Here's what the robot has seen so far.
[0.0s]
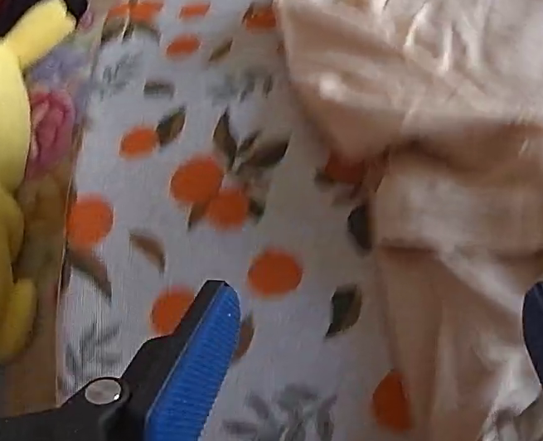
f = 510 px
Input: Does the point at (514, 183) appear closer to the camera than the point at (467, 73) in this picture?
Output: Yes
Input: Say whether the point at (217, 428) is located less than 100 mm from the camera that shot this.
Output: No
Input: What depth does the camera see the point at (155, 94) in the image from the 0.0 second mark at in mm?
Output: The camera is 252 mm from the point at (155, 94) in the image from the 0.0 second mark.
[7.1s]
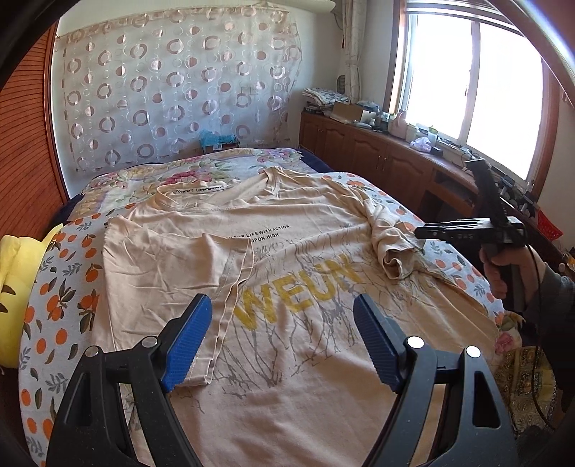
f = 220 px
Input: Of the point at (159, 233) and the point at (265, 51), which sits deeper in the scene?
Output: The point at (265, 51) is farther.
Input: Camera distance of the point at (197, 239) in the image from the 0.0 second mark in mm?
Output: The point at (197, 239) in the image from the 0.0 second mark sits about 199 mm away.
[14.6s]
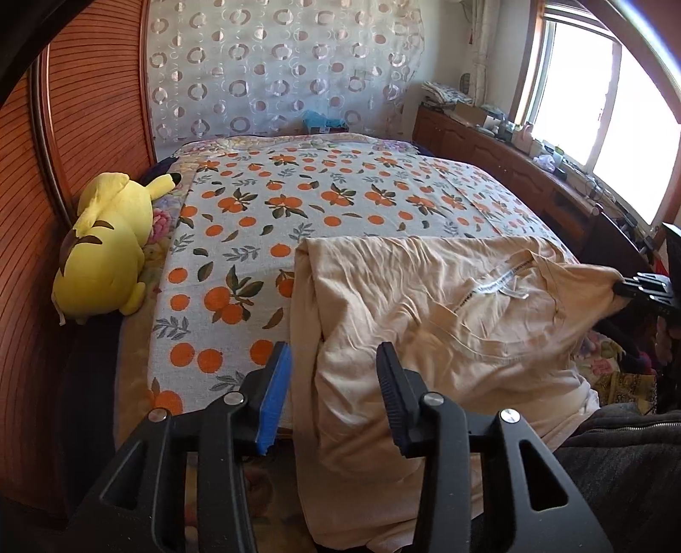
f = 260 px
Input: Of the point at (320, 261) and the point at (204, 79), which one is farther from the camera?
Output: The point at (204, 79) is the farther one.
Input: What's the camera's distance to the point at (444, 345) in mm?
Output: Maybe 170 mm.
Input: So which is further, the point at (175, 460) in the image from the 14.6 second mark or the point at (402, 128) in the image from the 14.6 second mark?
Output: The point at (402, 128) in the image from the 14.6 second mark sits farther back.
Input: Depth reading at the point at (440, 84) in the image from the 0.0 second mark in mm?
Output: It's 211 mm away.
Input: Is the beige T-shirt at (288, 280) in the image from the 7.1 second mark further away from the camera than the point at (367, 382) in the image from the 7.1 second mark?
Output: Yes
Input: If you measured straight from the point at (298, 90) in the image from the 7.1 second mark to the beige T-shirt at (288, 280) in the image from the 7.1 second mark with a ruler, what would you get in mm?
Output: Roughly 2169 mm in a straight line.
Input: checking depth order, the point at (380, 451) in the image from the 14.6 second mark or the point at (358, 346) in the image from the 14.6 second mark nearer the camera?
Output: The closer one is the point at (380, 451) in the image from the 14.6 second mark.
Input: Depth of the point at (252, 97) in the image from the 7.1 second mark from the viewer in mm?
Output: It's roughly 1674 mm from the lens.
